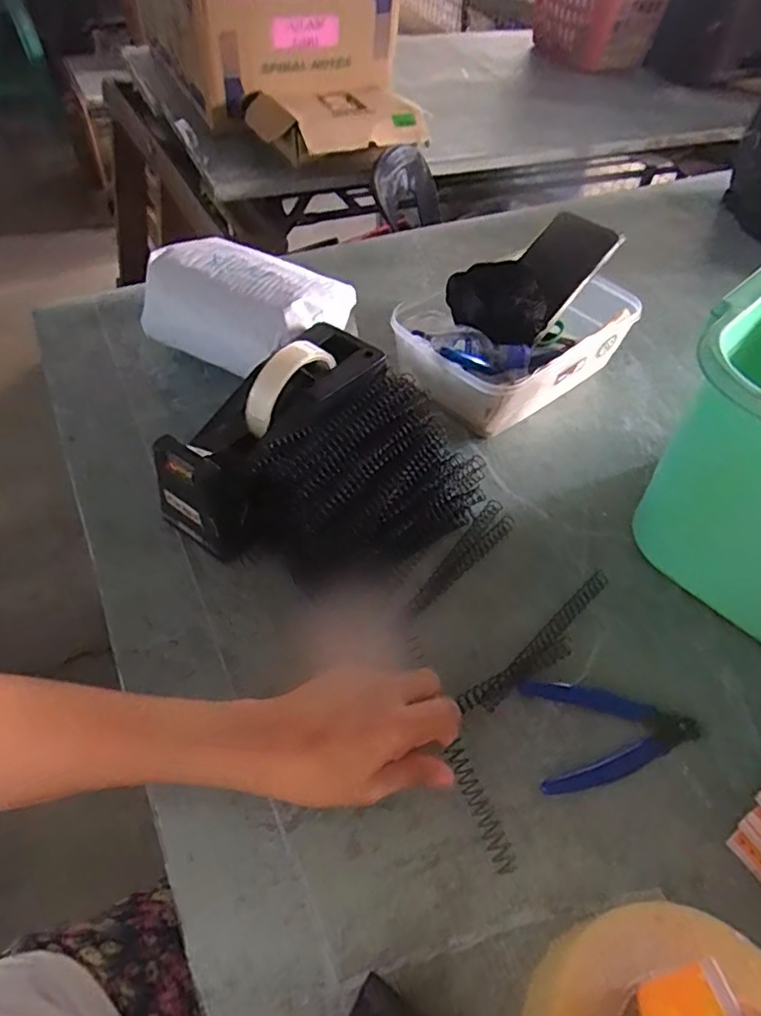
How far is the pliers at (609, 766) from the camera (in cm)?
38.9
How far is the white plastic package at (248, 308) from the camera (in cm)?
58.6
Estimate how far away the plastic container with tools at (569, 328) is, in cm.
61.0
